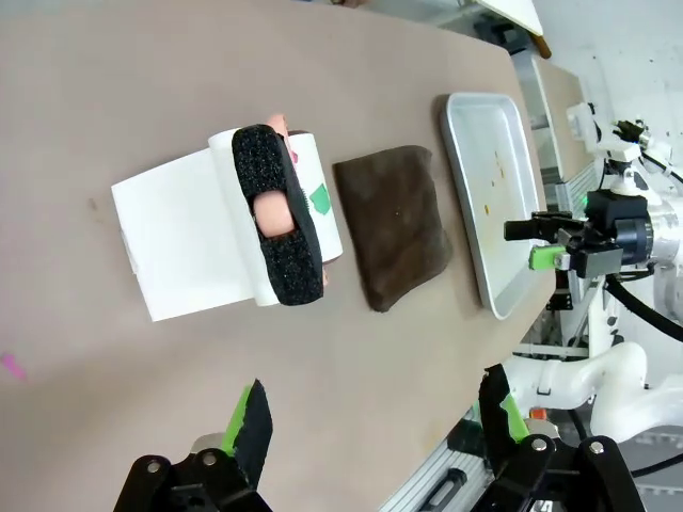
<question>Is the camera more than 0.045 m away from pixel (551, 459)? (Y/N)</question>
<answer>Y.</answer>
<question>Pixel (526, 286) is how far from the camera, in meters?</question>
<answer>Approximately 0.665 m.</answer>
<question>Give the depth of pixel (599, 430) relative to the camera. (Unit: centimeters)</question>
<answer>Approximately 60.1 cm.</answer>
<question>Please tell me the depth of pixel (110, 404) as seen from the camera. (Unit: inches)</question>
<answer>Approximately 9.1 in.</answer>
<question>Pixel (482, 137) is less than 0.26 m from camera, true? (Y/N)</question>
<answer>N.</answer>
